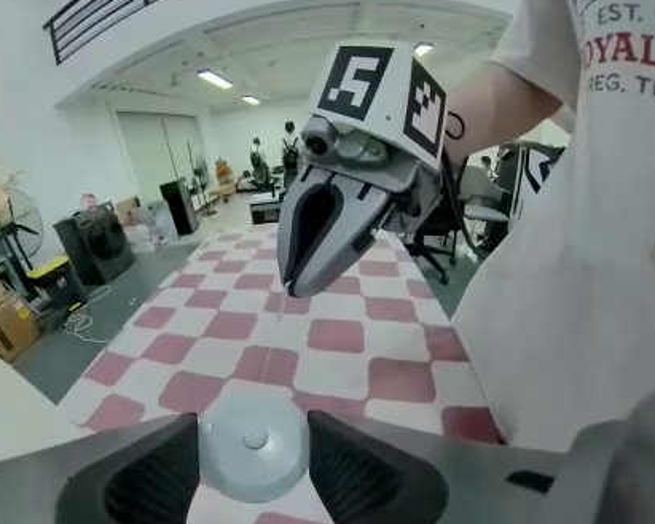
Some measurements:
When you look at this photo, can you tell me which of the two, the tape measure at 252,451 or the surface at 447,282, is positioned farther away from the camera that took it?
surface at 447,282
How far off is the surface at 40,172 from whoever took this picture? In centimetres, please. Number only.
144.9
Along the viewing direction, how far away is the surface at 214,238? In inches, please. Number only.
29.2
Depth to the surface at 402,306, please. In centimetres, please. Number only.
42.8
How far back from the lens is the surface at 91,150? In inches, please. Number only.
87.3
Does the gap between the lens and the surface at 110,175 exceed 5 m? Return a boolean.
false
